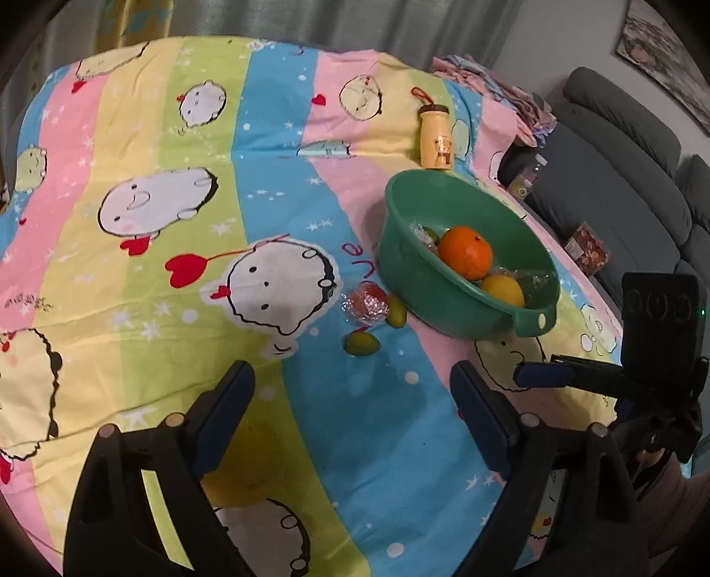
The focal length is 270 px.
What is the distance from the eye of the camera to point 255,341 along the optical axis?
18.9 centimetres

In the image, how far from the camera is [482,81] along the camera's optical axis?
543 mm

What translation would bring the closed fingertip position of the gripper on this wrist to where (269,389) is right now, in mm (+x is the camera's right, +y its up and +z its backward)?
(-59, -33, -39)

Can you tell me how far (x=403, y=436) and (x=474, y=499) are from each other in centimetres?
7.9

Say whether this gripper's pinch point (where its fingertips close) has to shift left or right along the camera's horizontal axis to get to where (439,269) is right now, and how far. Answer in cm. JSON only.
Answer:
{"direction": "right", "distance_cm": 5.8}

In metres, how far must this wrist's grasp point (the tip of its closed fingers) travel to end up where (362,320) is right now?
0.085

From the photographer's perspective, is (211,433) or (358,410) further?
(358,410)

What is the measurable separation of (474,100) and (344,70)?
1.251ft

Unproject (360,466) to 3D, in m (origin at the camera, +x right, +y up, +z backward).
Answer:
(0.003, -0.115, -0.152)

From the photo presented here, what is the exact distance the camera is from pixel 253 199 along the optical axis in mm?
295

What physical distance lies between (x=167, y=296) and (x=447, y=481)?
10.23 inches

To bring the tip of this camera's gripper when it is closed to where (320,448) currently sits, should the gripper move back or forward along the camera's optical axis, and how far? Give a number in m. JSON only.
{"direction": "forward", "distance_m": 0.024}

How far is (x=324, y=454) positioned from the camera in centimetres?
15.2

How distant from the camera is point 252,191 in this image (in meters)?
0.306

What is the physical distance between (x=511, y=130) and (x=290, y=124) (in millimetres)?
586

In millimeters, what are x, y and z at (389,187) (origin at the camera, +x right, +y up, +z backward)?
(31, 95, -236)

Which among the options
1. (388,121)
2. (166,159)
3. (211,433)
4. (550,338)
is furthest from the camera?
(388,121)

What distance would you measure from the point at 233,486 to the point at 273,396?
0.228 feet

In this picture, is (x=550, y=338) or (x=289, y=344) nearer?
(x=289, y=344)

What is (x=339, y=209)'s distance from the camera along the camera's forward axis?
12.55 inches

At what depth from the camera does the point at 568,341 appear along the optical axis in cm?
28.3

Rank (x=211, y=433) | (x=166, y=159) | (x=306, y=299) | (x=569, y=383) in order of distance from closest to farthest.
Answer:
(x=211, y=433)
(x=569, y=383)
(x=306, y=299)
(x=166, y=159)

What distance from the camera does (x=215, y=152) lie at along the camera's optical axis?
1.154 feet

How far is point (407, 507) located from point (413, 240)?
18.8 centimetres

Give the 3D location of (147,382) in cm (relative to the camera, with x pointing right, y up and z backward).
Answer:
(-14.6, -6.4, -14.1)

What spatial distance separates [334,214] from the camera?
312 mm

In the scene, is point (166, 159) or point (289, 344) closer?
point (289, 344)
